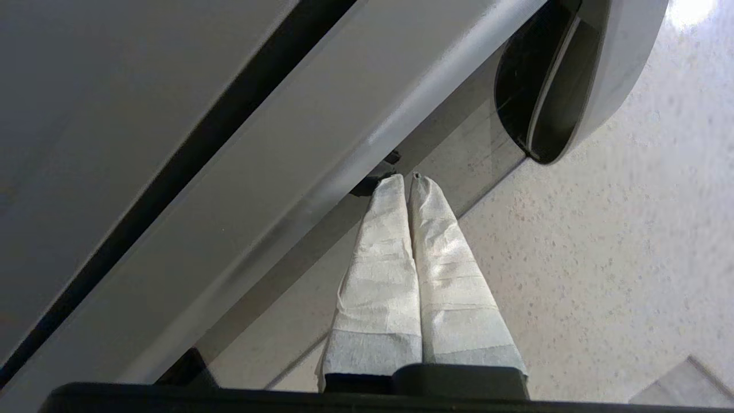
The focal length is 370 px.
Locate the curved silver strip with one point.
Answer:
(597, 75)

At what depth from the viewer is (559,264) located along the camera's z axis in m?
0.329

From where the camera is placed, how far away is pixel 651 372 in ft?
0.980

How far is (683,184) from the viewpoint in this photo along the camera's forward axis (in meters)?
0.306

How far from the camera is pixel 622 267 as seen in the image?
313 millimetres

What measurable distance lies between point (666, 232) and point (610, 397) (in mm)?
146

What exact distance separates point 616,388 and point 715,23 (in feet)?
1.048

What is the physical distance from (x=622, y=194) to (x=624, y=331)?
0.116 metres

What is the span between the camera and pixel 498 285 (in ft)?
1.125

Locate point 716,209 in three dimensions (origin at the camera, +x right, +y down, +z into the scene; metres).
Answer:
(0.283, 0.002, 0.297)

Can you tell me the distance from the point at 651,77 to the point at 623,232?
0.139 meters

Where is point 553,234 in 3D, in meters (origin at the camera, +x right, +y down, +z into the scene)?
(0.167, 0.024, 0.333)

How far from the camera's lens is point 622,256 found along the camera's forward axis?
31.4 centimetres

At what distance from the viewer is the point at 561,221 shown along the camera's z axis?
1.089ft

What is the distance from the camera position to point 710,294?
292 mm
